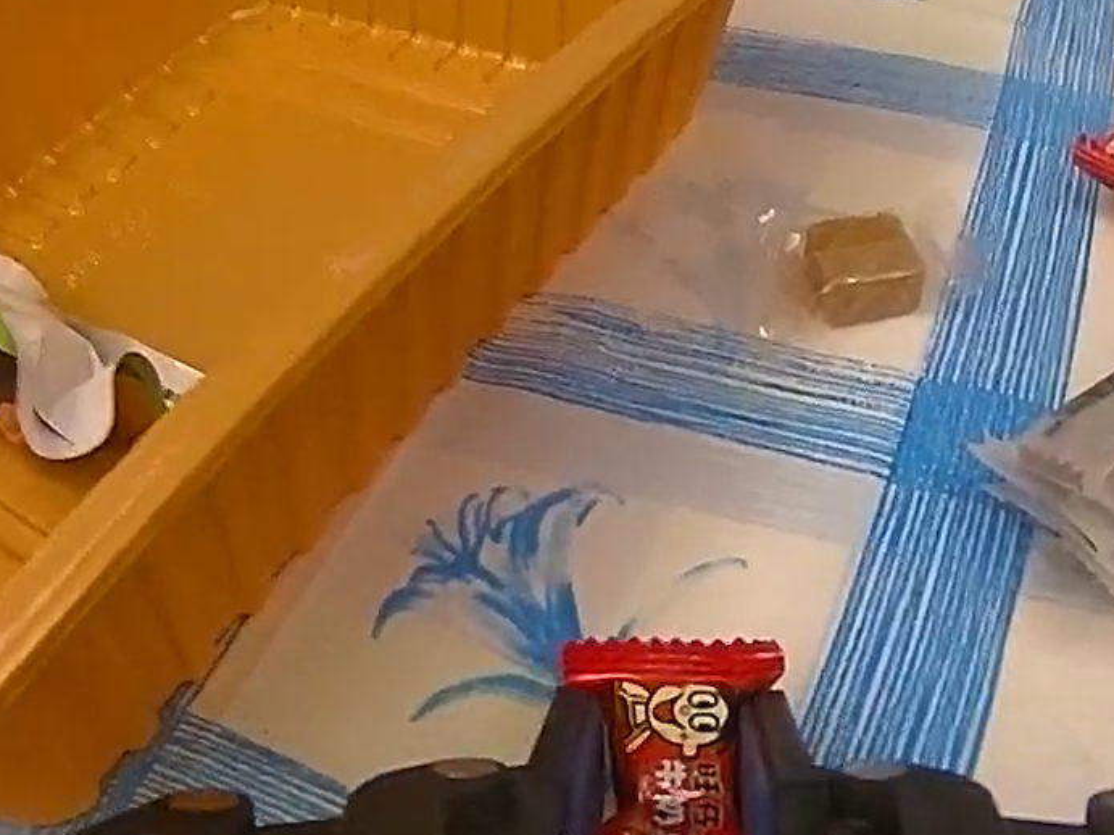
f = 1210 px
If two balls were rolled at equal speed straight from the camera, one to the small brown candy at 864,263 and one to the small red candy at 676,830, which object would be hit first, the small brown candy at 864,263 or the small red candy at 676,830? the small red candy
If I flick the orange plastic tray at 290,74 sideways toward whichever left-or-right border of the image is farthest, does it go right or left? right
If a sideways scanning beam hits the small red candy at 676,830 after the small brown candy at 864,263, is it travelling toward the right or left? left
Suppose I rotate this shot 90° clockwise to make it portrait. Will the small red candy at 676,830 sit higher or lower in the frame than the small brown candy at 864,263? higher
